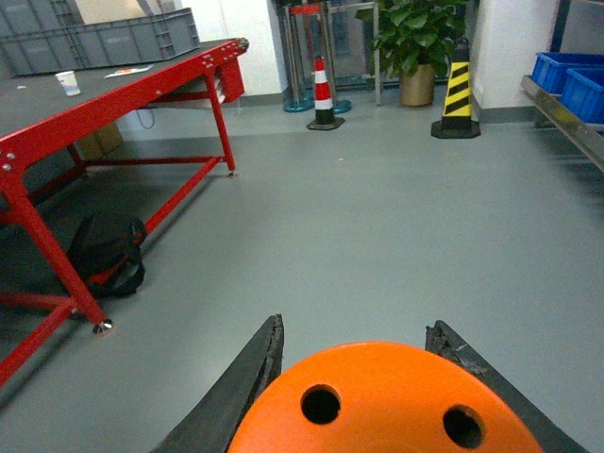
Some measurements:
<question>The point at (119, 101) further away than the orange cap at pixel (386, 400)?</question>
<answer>yes</answer>
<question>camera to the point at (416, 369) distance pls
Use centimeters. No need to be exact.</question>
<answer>roughly 7 cm</answer>
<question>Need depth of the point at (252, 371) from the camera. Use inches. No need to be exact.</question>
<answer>roughly 3 in</answer>
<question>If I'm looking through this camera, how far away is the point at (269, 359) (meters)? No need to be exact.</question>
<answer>roughly 0.07 m</answer>
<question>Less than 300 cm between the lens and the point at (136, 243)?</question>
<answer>yes</answer>
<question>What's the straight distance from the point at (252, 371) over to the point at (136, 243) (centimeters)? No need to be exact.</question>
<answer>roughly 177 cm</answer>
